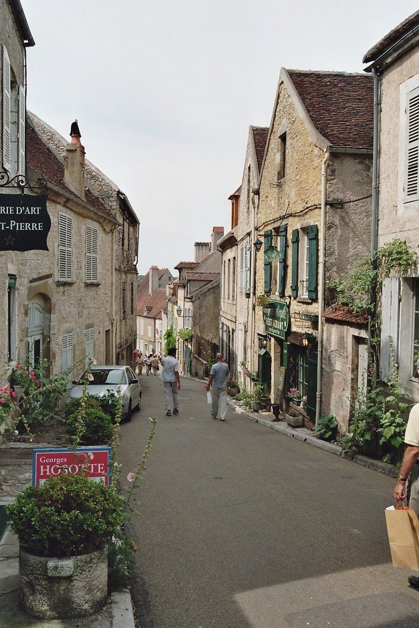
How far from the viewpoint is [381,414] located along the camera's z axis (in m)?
9.09

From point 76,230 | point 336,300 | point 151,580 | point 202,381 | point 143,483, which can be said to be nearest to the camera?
point 151,580

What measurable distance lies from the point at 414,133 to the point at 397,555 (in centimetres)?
605

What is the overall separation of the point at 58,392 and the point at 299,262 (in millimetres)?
6484

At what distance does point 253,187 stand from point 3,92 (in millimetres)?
11297

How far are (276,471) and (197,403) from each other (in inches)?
410

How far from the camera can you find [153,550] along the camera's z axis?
554cm

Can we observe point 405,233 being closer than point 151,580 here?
No

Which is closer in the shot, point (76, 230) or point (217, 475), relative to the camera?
point (217, 475)

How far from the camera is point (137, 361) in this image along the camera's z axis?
4000 cm

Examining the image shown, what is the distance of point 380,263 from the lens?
9391mm

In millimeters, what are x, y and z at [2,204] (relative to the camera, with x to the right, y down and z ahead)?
(-2276, -1202, 6617)

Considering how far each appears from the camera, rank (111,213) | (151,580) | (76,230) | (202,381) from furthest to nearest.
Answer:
(202,381) > (111,213) > (76,230) > (151,580)

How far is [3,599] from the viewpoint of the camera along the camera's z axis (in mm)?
4176

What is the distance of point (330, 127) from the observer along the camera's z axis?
1305cm

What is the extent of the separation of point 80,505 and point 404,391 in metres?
5.82

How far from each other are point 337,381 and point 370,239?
10.2ft

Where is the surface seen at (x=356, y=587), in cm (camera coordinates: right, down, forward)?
(116, 215, 475)

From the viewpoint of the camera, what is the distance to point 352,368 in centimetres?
1083

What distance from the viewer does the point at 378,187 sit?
31.0ft

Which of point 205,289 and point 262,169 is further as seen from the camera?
point 205,289

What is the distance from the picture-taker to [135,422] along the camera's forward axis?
1381cm

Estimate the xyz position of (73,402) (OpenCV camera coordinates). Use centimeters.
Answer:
(-236, 154, 1052)
